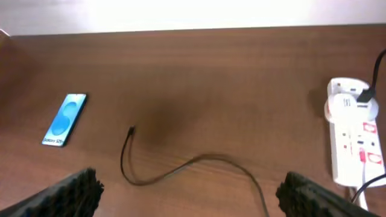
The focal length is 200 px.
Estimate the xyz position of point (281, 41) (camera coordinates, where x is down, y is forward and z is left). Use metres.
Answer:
(-0.176, 0.520, -0.239)

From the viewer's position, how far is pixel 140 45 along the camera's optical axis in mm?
640

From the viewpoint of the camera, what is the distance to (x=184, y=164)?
0.406m

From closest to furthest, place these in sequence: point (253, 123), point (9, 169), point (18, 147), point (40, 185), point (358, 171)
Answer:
point (358, 171)
point (253, 123)
point (40, 185)
point (9, 169)
point (18, 147)

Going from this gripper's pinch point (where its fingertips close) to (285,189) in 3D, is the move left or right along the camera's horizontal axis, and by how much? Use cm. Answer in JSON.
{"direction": "right", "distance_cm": 4.6}

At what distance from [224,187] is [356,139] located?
0.244m

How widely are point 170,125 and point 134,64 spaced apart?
0.835ft

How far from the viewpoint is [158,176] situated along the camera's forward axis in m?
0.405

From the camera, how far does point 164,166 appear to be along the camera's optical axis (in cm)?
41.2

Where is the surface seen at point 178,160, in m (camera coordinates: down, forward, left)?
(0.110, 0.414, 0.026)

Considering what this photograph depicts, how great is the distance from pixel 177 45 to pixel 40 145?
46.7cm

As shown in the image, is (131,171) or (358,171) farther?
(131,171)

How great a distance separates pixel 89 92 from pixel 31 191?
0.281 meters

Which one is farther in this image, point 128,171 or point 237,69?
point 237,69

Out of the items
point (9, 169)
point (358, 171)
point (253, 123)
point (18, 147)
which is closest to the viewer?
point (358, 171)

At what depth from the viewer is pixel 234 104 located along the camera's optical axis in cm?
45.4

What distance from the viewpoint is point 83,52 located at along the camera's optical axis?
2.267ft

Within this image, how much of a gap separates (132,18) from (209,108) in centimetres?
41.6

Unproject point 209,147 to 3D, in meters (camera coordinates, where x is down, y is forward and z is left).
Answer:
(0.085, 0.413, -0.039)

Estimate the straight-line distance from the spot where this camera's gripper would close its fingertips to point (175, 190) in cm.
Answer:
31.7

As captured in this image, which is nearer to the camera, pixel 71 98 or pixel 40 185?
pixel 40 185

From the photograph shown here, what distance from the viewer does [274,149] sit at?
0.383 meters

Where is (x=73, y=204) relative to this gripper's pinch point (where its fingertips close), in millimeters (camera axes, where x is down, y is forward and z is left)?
(4, -16, 47)

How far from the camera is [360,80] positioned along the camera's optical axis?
0.417 meters

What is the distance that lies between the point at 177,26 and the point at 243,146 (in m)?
0.435

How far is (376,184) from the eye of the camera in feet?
0.983

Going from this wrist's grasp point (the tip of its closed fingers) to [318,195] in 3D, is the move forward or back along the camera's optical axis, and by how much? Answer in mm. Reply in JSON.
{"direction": "back", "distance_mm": 25}
